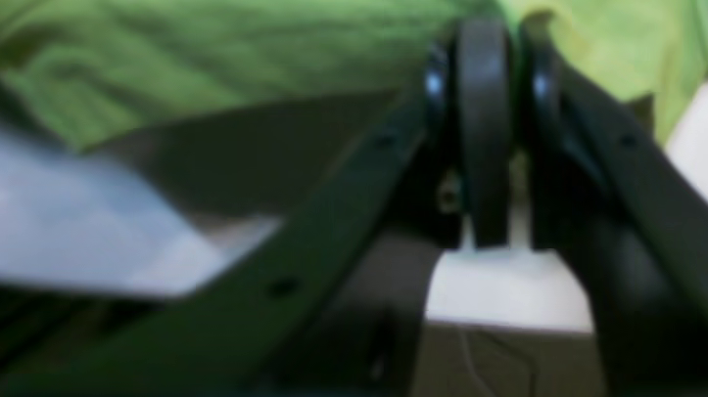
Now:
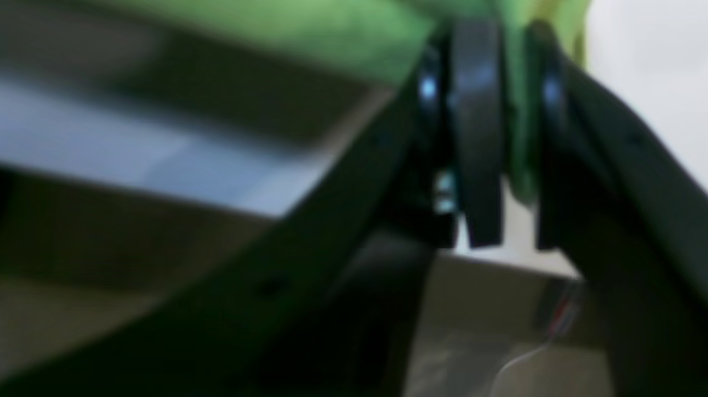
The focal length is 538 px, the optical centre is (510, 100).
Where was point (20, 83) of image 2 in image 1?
hidden
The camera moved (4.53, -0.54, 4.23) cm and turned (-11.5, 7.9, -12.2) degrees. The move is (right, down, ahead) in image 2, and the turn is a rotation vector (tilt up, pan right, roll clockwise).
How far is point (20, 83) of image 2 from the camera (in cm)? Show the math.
Match in image 1: hidden, so can't triangulate
Depth ≈ 13.9 cm
